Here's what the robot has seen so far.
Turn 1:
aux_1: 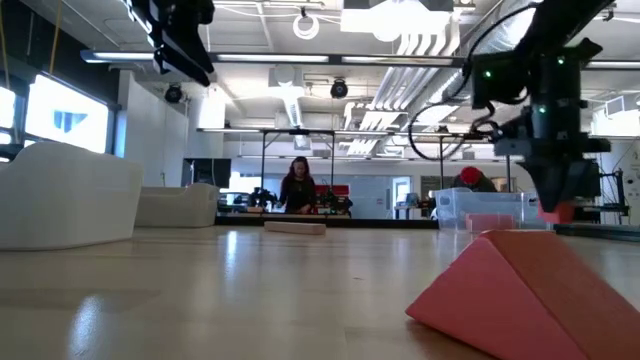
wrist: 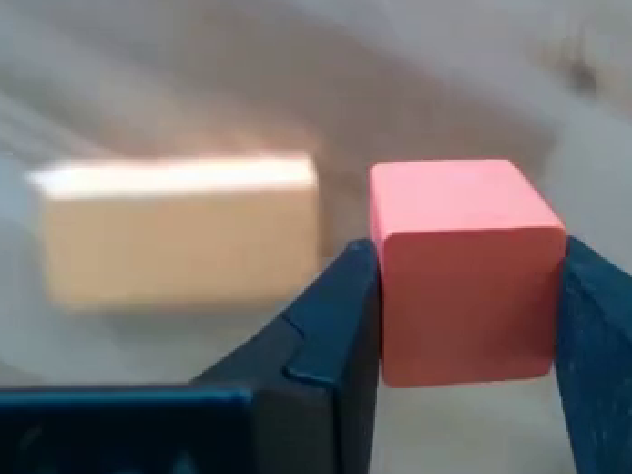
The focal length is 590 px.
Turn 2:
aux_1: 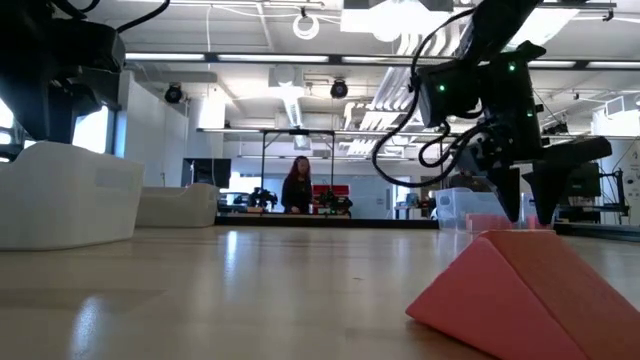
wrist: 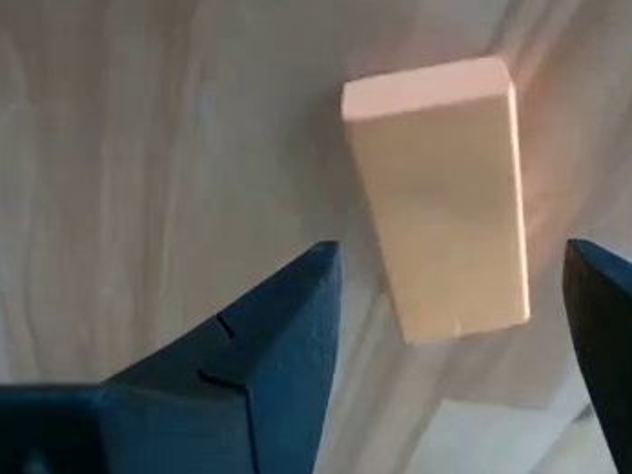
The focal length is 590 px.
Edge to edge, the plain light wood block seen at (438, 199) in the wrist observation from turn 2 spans 3 centimeters.
